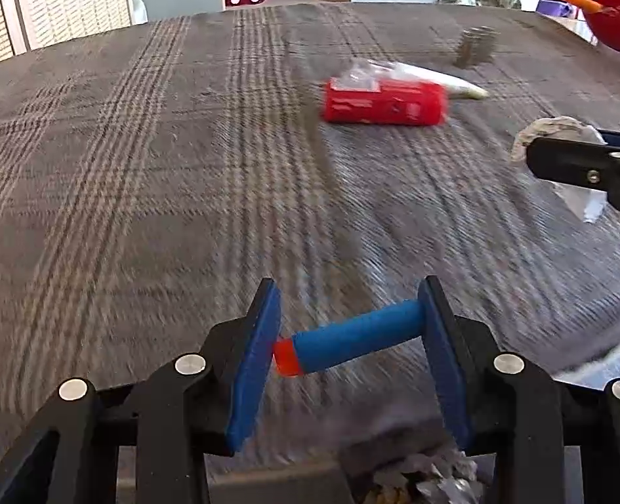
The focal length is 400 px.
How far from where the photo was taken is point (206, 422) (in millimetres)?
70

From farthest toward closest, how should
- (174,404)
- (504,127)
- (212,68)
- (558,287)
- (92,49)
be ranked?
(92,49) > (212,68) > (504,127) > (558,287) > (174,404)

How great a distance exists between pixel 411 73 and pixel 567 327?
21.7 centimetres

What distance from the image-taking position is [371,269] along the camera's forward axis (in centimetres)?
20.8

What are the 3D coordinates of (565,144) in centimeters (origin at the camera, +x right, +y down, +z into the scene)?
(10.1, -4.0, 13.3)

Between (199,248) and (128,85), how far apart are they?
0.777ft

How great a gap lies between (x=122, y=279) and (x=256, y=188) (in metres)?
0.10

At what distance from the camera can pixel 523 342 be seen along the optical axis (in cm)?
17.6

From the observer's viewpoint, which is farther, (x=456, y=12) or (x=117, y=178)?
(x=456, y=12)

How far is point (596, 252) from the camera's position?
0.674ft

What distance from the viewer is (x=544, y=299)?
0.619 feet

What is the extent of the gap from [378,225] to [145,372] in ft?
0.48

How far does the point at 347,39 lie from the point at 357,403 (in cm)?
39.3

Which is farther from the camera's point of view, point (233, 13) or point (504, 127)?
point (233, 13)

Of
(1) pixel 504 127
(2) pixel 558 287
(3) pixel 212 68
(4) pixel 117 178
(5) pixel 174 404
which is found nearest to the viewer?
(5) pixel 174 404

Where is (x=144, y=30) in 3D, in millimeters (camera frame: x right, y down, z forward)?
(-234, -287, 455)

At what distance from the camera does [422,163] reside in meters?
0.26

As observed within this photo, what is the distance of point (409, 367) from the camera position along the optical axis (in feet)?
0.57

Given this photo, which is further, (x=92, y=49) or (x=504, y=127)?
(x=92, y=49)

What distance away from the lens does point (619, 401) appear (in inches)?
2.26

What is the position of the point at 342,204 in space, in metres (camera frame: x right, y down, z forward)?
(0.019, -0.028, 0.238)

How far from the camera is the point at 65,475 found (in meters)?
0.05

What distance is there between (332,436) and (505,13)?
662 mm
